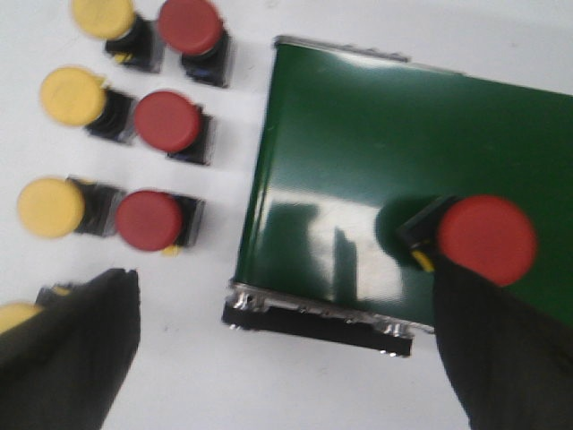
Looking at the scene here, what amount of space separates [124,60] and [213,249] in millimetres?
146

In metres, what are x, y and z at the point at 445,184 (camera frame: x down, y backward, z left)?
(-0.007, -0.257, -0.092)

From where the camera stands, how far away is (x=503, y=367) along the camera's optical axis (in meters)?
0.09

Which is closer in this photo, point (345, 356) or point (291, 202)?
point (291, 202)

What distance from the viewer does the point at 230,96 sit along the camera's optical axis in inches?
13.12

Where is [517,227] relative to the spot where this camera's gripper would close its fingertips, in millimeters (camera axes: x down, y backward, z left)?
(-19, -84, -104)

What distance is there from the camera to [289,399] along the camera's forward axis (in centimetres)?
32.2

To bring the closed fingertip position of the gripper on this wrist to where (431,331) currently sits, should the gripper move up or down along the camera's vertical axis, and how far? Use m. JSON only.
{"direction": "down", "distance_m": 0.045}

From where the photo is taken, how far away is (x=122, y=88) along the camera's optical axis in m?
0.34

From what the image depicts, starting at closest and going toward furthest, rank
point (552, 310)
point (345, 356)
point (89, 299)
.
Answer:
point (89, 299)
point (552, 310)
point (345, 356)

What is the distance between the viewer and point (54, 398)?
0.08 meters

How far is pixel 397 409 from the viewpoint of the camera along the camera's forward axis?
1.048ft

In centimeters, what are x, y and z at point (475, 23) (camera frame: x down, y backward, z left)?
(-12.8, -33.0, -14.0)

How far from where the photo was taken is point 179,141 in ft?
0.85

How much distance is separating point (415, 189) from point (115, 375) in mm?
199

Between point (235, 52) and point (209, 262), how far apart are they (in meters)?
0.16

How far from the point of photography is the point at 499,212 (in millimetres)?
202

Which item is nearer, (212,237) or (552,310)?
(552,310)

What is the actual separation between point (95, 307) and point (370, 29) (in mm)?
300

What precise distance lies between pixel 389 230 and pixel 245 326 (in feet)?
0.33

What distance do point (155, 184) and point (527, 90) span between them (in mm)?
256

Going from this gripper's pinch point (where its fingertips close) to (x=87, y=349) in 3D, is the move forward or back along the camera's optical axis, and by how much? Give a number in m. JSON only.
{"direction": "back", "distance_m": 0.028}

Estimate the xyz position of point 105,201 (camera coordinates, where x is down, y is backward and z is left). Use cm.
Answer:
(0.3, -29.7, 12.2)

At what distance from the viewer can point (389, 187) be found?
0.26 metres

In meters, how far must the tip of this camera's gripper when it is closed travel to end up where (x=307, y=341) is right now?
0.22

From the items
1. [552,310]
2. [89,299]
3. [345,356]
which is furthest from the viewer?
[345,356]

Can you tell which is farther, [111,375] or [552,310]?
[552,310]
